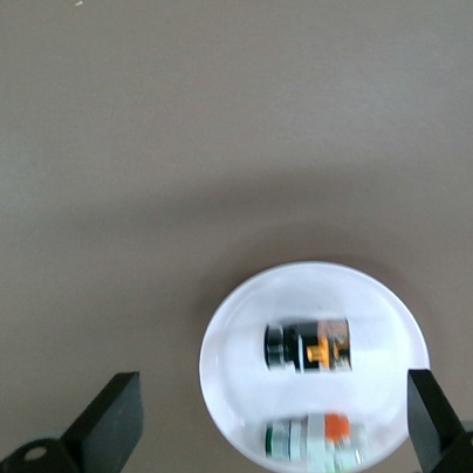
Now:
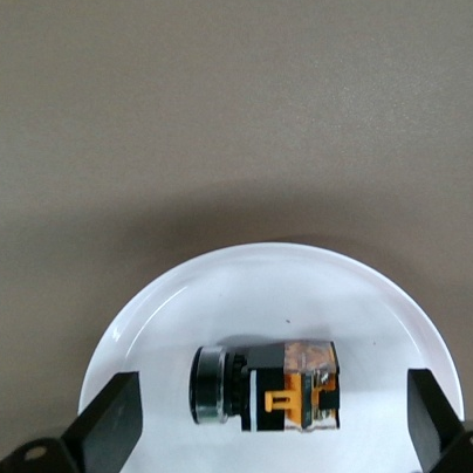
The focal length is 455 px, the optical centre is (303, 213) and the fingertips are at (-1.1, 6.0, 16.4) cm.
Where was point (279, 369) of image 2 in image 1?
[314, 337]
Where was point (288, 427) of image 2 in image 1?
[322, 370]
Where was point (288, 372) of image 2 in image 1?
[320, 338]
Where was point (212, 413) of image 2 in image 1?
[277, 363]
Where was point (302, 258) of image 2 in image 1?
[326, 270]
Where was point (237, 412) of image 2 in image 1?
[291, 360]
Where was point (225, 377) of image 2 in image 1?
[284, 342]
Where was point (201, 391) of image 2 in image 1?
[271, 350]
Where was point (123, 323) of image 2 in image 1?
[221, 312]
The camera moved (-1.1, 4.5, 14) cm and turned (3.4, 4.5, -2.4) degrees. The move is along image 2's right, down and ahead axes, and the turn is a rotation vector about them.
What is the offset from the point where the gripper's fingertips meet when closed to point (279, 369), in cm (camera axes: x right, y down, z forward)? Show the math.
Match in image 1: (314, 337)
Lens distortion: small
Without the rotation = (314, 337) rotated by (-3.4, -4.5, 2.4) degrees = (272, 366)
Disparity in x = 272 − 279 = -7 px, too small to triangulate
Depth by eye ≈ 20.3 cm
Right of the camera = (x − centre x) × depth / focal length = (279 − 303) × 20.3 / 455 = -1.1 cm
Down from the camera = (y − centre y) × depth / focal length = (369 − 213) × 20.3 / 455 = 7.0 cm
From the fingertips = (right, down, depth) − fingertips = (-1.1, 7.0, 20.3) − (-1.1, 6.0, 16.4) = (0.0, 1.0, 3.9) cm
Between the fingers? no
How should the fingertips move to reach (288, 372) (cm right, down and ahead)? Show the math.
Match in image 1: (320, 338)
Lens distortion: small, but the shift is too small to rely on once the turn is undone
Depth by eye ≈ 20.2 cm
Right of the camera = (x − centre x) × depth / focal length = (288 − 303) × 20.2 / 455 = -0.7 cm
Down from the camera = (y − centre y) × depth / focal length = (372 − 213) × 20.2 / 455 = 7.1 cm
From the fingertips = (right, down, depth) − fingertips = (-0.7, 7.1, 20.2) − (-1.1, 6.0, 16.4) = (0.4, 1.1, 3.8) cm
Between the fingers? no
